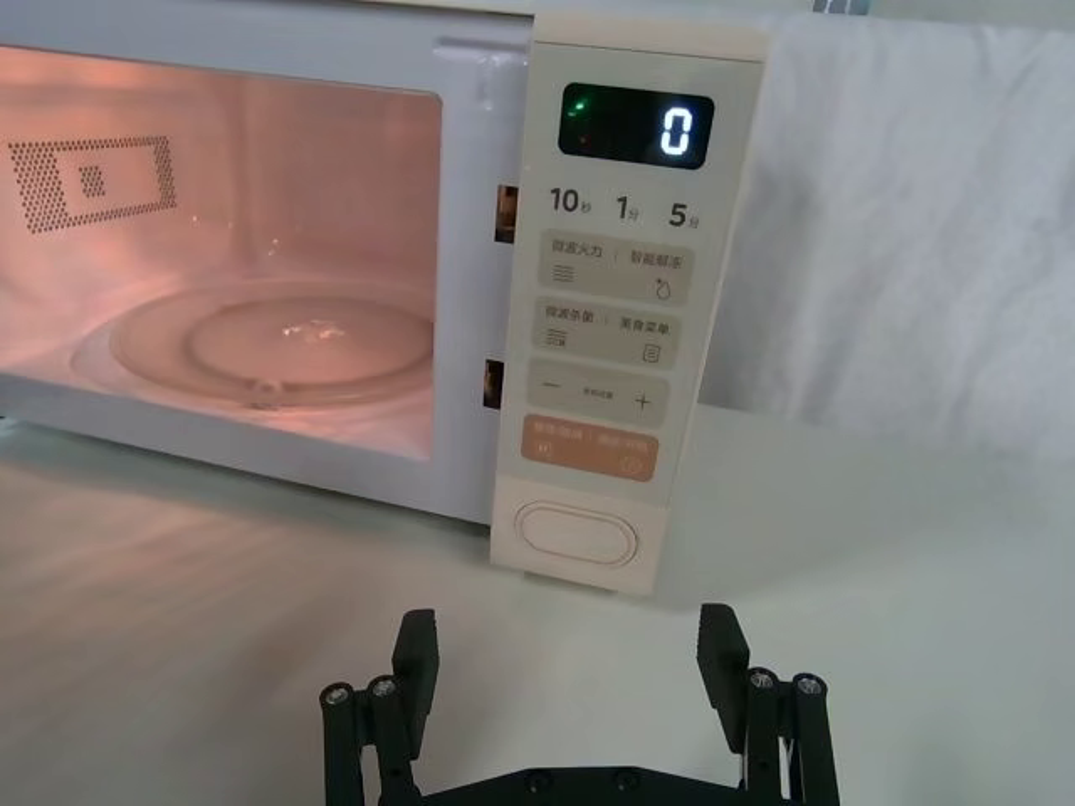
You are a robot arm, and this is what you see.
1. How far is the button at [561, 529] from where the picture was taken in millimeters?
310mm
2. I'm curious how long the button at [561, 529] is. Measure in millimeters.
56mm
